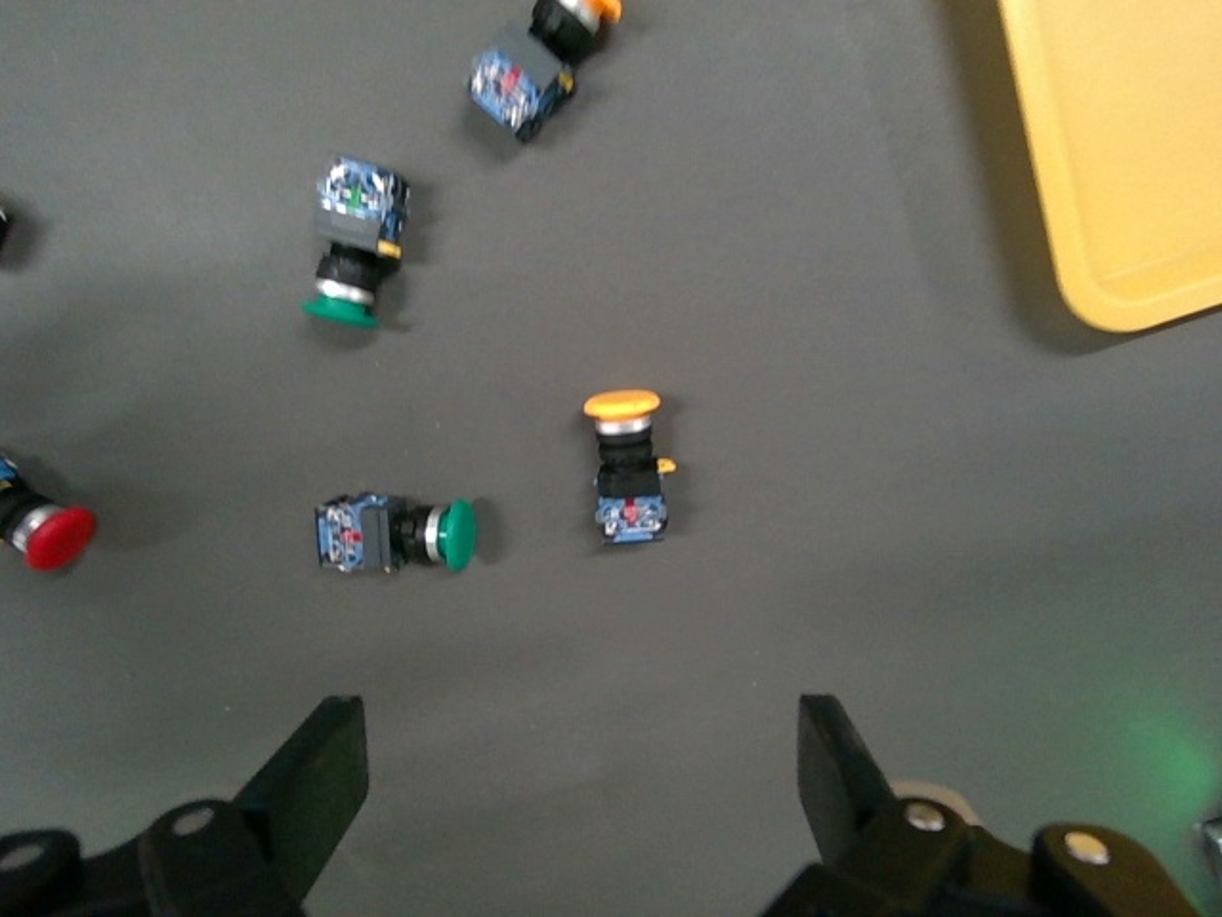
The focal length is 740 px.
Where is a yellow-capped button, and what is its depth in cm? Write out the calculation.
Position in the image: (631, 402)
Edges: (585, 405), (659, 405)
Size in pixels = 659 − 585 = 74 px
Actual size ≈ 3.7 cm
Depth = focal length × actual size / size in pixels = 740 × 3.7 / 74 = 37.0 cm
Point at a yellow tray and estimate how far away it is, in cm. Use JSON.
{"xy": [1117, 77], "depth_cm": 35.6}
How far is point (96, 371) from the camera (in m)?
0.399
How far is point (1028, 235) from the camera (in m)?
0.374
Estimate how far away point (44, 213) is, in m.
0.382
